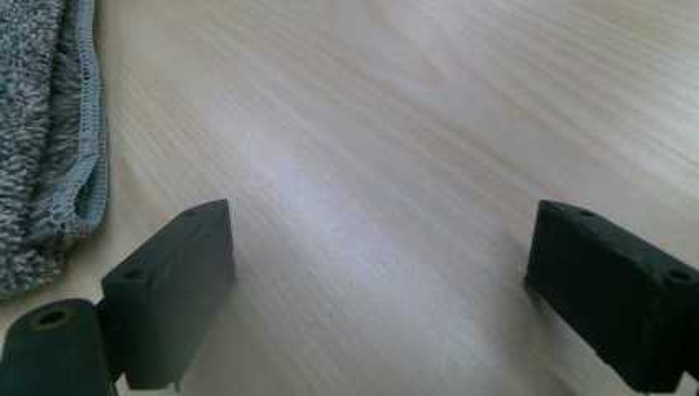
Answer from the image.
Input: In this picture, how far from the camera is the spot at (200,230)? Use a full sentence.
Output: The distance from the camera to the spot at (200,230) is 7.4cm.
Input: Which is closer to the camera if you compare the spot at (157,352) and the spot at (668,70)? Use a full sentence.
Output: Of the spot at (668,70) and the spot at (157,352), the one nearer the lens is the spot at (157,352).
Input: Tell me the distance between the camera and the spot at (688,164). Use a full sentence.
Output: Seen from the camera, the spot at (688,164) lies at a depth of 11.9cm.
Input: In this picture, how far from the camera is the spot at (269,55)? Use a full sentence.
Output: The image puts the spot at (269,55) at a depth of 14.5cm.
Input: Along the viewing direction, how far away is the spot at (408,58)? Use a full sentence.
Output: Along the camera's viewing axis, the spot at (408,58) is 14.3cm out.
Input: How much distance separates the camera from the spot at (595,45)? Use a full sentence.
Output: The distance from the camera to the spot at (595,45) is 14.7cm.
